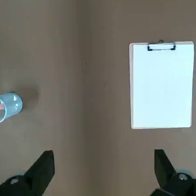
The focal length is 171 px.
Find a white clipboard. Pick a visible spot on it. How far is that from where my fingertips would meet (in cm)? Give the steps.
Where the fingertips would meet: at (105, 150), depth ≈ 15.6 cm
White clipboard: at (161, 86), depth ≈ 60.9 cm
Ahead = object depth - fingertip depth = 60.9 - 15.6 = 45.3 cm
Right of the fingertips ≈ 17.5 cm
Down from the fingertips ≈ -7.2 cm
Distance = sqrt(ahead^2 + right^2 + down^2) = sqrt(45.3^2 + 17.5^2 + (-7.2)^2) = 49.1 cm
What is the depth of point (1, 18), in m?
0.58
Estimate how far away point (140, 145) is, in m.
0.64
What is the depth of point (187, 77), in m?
0.60
